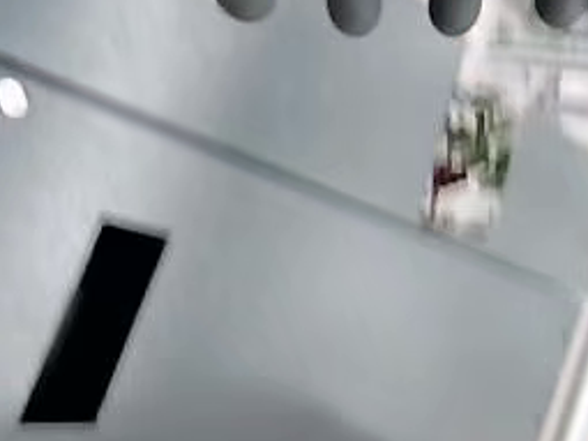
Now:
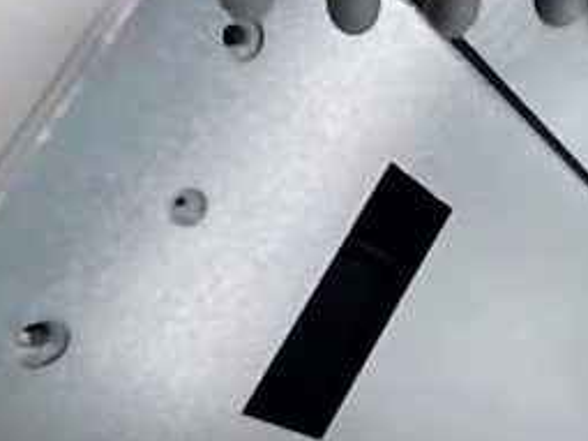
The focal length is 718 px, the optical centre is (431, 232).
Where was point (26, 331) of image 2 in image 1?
out of view
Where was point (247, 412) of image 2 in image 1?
[23, 420]
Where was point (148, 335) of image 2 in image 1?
out of view
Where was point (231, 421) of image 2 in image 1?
[10, 431]
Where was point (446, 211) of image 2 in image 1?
[160, 242]
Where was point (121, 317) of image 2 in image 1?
out of view
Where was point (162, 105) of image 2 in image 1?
out of view
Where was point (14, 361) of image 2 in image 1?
out of view
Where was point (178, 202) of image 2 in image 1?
out of view
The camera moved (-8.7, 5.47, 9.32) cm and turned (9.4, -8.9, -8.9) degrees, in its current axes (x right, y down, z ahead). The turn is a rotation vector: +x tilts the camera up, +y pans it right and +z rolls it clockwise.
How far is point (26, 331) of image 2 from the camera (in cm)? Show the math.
In image 1: out of view, so can't triangulate
Depth ≈ 19.0 cm
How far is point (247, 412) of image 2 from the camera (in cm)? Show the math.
In image 1: (23, 420)
Lens distortion: small
With the camera's turn undone = (23, 420) rotated by (-9.4, 8.9, 8.9) degrees = (112, 476)
Parallax in x = 112 - 247 = -135 px
Pixels from centre = 112 - 431 = -319 px
Depth = (focal length · move right - pixels from centre · move ahead) / parallax = (718 · (-8.7) - (-319) · 9.32) / (-135) = (-6246.6 - (-2973.08)) / (-135) = -3273.52 / (-135) = 24.2 cm
